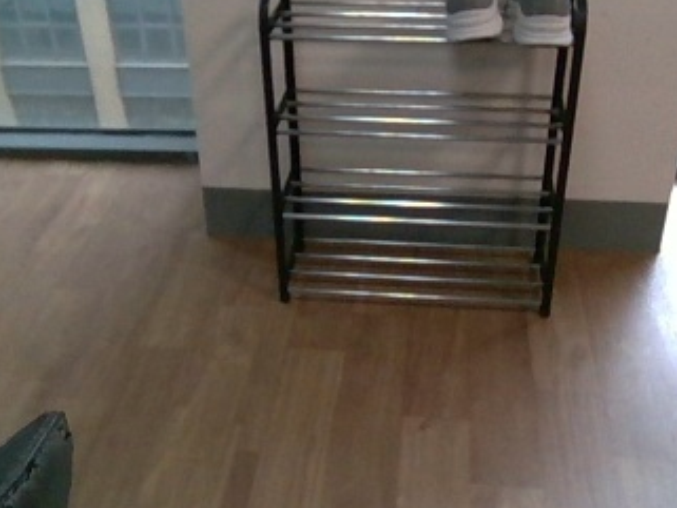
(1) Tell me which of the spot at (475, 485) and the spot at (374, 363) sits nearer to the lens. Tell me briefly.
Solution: Looks like the spot at (475, 485).
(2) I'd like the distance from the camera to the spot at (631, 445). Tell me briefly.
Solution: Looks like 1.14 meters.
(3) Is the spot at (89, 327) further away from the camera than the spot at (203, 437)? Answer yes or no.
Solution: Yes.
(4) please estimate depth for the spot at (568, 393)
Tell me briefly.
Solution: The spot at (568, 393) sits about 1.22 meters away.
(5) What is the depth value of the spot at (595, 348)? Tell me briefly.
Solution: 1.31 meters, roughly.
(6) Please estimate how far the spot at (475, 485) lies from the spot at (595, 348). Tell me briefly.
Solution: My estimate is 0.36 meters.
